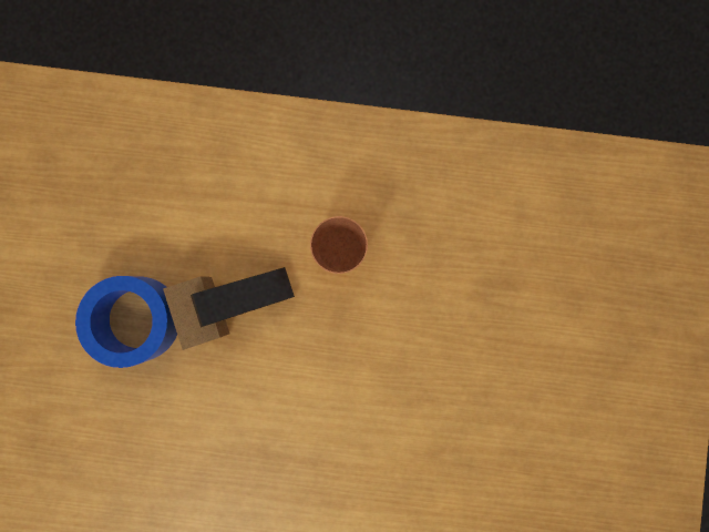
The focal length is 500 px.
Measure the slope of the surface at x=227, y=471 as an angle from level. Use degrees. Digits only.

0

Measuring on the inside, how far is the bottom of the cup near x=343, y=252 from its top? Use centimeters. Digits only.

6.4

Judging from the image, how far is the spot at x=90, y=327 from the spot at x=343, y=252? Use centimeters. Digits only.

32.5

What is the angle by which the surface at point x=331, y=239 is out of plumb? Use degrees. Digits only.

90

